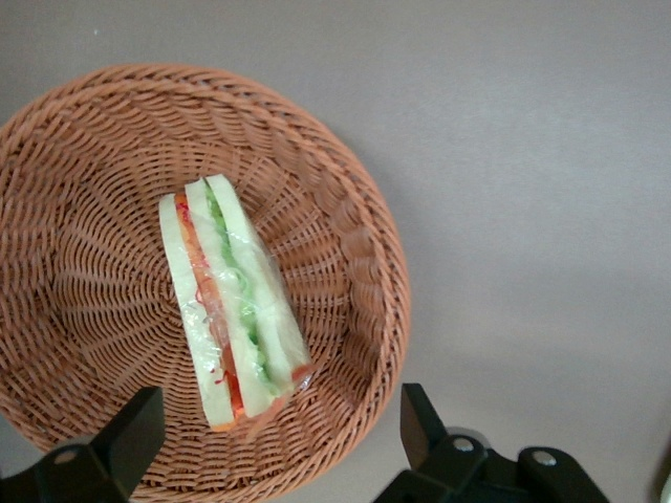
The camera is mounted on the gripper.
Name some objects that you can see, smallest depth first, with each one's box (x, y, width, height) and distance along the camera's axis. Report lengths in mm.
wrapped sandwich: [159, 175, 153, 257]; 203 mm
brown wicker basket: [0, 65, 410, 437]; 302 mm

